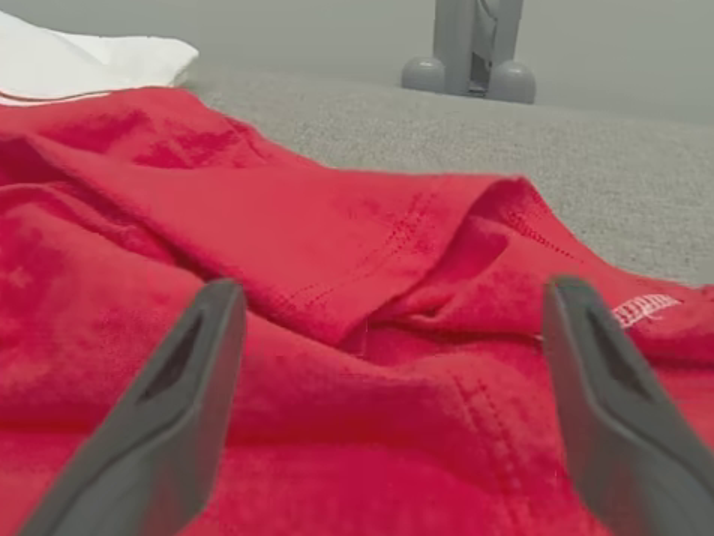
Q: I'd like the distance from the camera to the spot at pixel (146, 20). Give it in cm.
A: roughly 63.5 cm
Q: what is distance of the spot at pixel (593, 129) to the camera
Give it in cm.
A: roughly 32.9 cm
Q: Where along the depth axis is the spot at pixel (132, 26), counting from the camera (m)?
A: roughly 0.641 m
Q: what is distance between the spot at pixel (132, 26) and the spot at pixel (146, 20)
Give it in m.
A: roughly 0.015 m
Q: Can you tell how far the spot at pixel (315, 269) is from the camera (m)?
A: roughly 0.201 m
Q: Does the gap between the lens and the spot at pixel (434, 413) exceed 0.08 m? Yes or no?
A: yes
